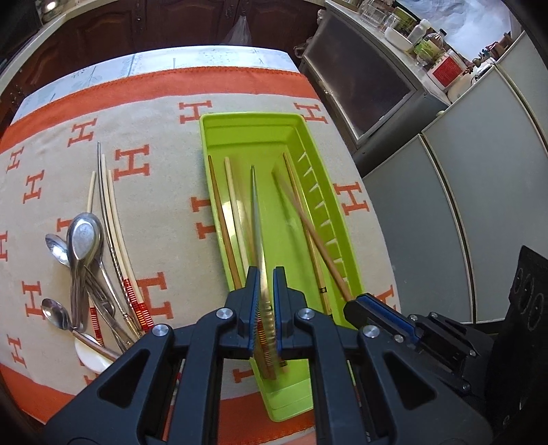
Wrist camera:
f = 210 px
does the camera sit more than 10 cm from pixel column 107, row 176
yes
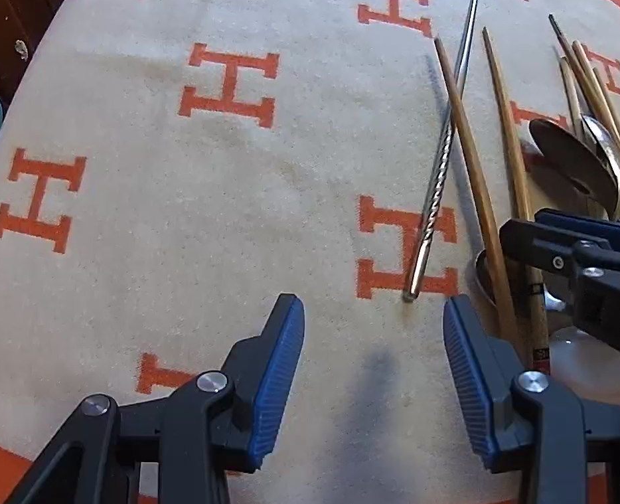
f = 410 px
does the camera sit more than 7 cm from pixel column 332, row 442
yes
